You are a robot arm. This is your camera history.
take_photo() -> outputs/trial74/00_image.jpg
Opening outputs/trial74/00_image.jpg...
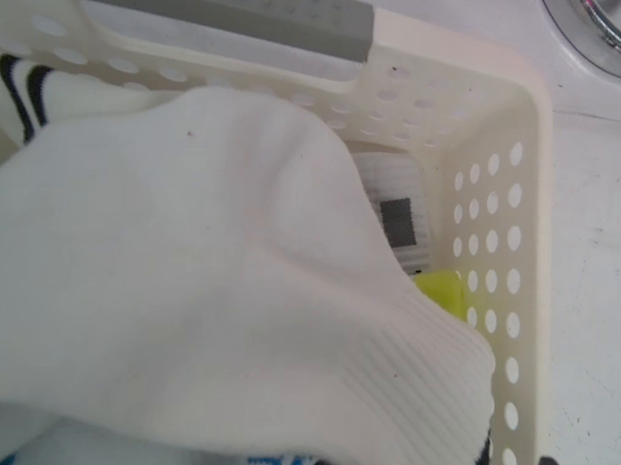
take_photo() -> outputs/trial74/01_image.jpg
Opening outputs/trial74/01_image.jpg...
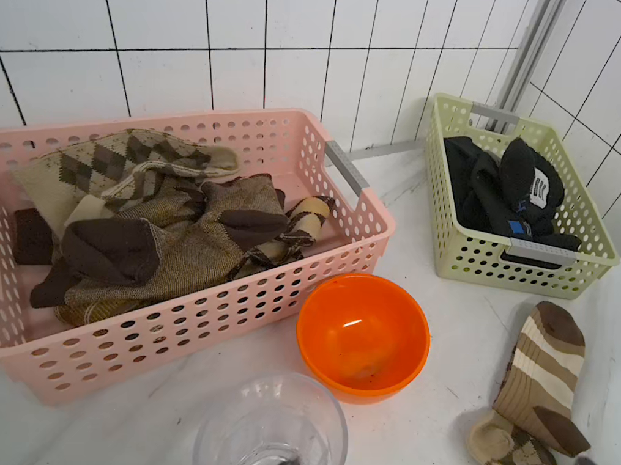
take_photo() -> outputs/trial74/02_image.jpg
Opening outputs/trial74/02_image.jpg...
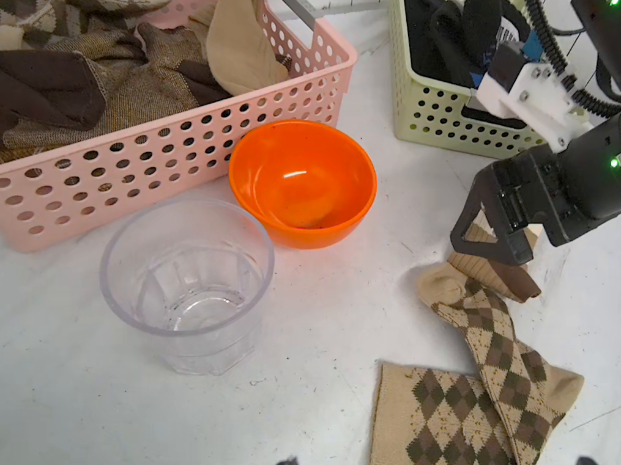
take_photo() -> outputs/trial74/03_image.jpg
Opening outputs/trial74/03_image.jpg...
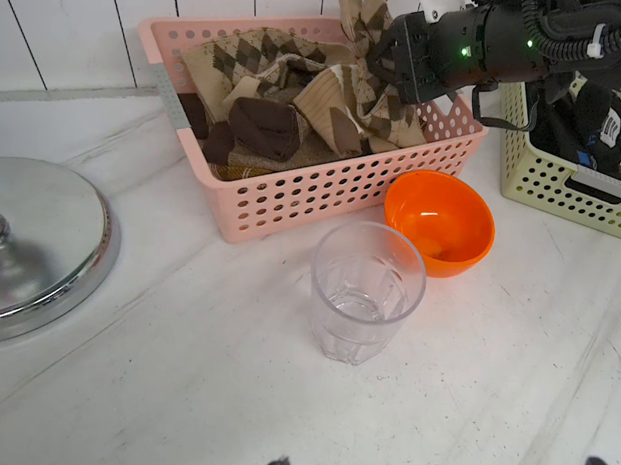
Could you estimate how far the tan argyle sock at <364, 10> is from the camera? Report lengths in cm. 40 centimetres
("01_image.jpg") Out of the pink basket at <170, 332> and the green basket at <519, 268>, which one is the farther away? the green basket
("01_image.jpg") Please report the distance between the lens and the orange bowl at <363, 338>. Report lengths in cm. 38 centimetres
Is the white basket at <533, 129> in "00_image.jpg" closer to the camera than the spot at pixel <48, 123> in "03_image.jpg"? yes
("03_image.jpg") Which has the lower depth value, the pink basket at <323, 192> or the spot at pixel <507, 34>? the spot at pixel <507, 34>
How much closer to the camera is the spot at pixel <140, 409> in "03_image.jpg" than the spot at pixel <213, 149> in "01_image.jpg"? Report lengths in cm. 14 centimetres
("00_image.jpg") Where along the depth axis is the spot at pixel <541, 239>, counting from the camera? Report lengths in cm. 12 centimetres
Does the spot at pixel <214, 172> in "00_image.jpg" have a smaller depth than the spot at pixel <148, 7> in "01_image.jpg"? yes
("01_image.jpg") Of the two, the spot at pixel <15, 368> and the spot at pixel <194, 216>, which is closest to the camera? the spot at pixel <15, 368>
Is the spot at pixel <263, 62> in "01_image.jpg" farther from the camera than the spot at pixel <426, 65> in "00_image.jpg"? yes
